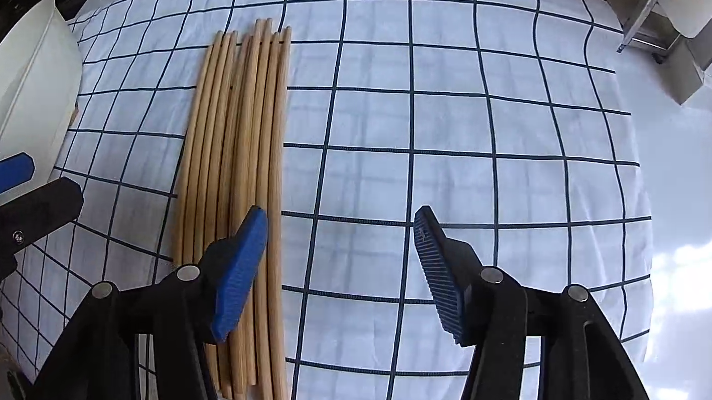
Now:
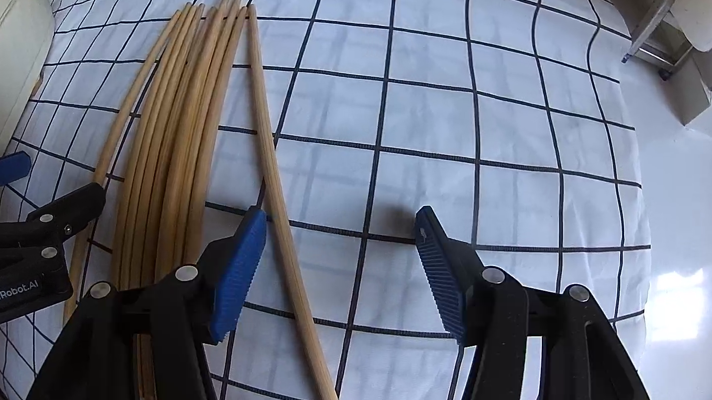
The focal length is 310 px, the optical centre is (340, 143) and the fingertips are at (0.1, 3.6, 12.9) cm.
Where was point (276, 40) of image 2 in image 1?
[312, 62]
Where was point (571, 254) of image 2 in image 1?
[579, 228]
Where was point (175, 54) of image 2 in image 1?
[219, 79]
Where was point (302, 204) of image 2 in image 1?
[353, 203]
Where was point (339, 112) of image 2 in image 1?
[375, 123]
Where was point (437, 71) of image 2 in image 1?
[454, 80]
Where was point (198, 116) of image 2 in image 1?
[252, 136]
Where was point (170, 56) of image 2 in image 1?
[214, 82]
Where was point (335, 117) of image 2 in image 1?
[373, 128]
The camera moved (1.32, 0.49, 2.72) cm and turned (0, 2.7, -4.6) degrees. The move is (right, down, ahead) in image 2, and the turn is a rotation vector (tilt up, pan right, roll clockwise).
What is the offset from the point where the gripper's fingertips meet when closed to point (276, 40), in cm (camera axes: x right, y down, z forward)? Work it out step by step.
In image 1: (312, 62)
Lens distortion: too large to triangulate
Estimated depth ≈ 17.1 cm
Right of the camera ≈ -3.7 cm
Down from the camera ≈ -6.0 cm
Offset = (right, down, depth) − fingertips = (-3.7, -6.0, 17.1) − (0.1, 3.6, 12.9) = (-3.8, -9.6, 4.2) cm
Between the fingers? no
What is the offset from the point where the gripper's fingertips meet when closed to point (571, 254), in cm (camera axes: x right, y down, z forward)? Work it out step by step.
In image 1: (579, 228)
Lens distortion: too large to triangulate
Estimated depth ≈ 11.0 cm
Right of the camera ≈ 11.1 cm
Down from the camera ≈ 5.3 cm
Offset = (right, down, depth) − fingertips = (11.1, 5.3, 11.0) − (0.1, 3.6, 12.9) = (11.0, 1.7, -1.9) cm
Between the fingers? no
